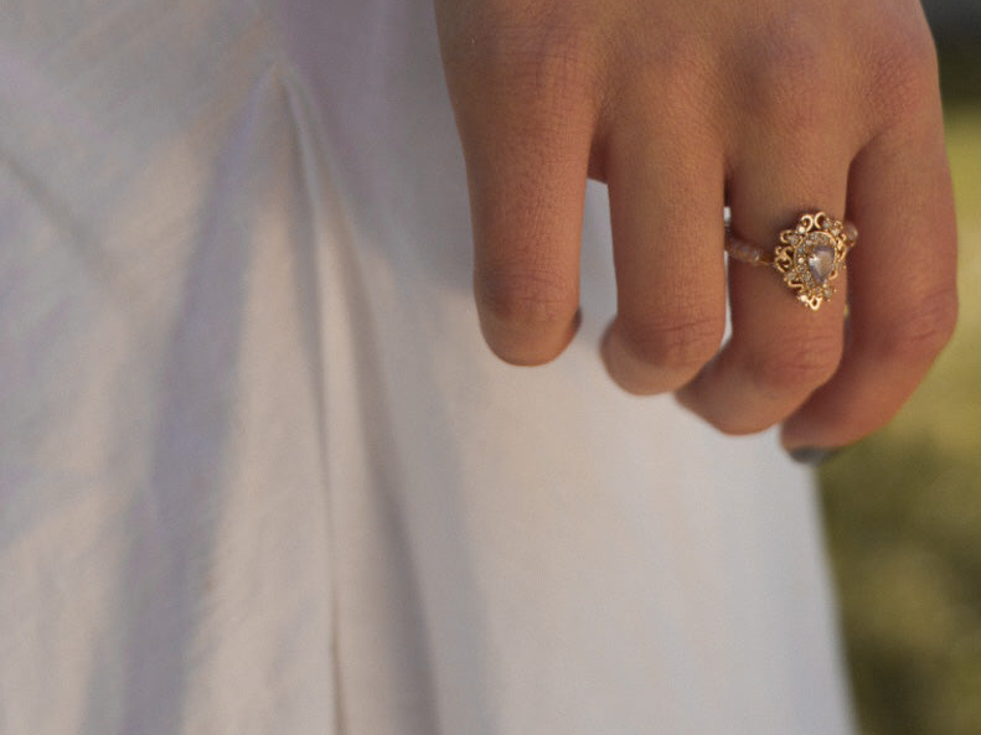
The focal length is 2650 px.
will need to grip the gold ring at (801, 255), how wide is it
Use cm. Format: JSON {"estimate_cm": 2.0}
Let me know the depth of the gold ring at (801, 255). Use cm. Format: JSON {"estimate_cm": 43.8}
